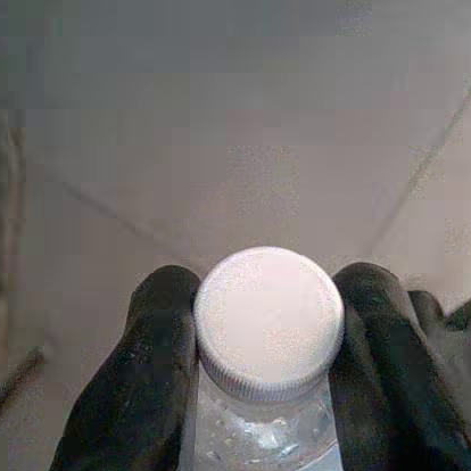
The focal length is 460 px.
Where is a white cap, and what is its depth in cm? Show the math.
Position in the image: (267, 310)
Edge pixels: (269, 247), (269, 401)
Apparent span = 401 - 247 = 154 px
True span ≈ 3.0 cm
Depth = focal length × true span / apparent span = 460 × 3.0 / 154 = 9.0 cm
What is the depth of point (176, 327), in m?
0.078
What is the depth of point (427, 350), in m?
0.069
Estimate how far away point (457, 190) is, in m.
0.583
